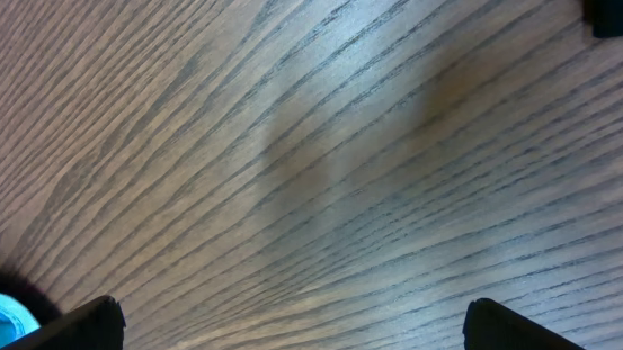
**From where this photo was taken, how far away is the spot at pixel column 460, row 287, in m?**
The depth is 0.163 m.

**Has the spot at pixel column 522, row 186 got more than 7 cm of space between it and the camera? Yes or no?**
yes

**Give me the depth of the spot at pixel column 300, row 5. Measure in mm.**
The camera is 141 mm from the spot at pixel column 300, row 5.

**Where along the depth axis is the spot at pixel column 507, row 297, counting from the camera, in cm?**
Around 15.9 cm.

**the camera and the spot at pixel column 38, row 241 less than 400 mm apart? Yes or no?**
yes

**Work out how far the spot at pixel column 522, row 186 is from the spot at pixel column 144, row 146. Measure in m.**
Roughly 0.168 m.

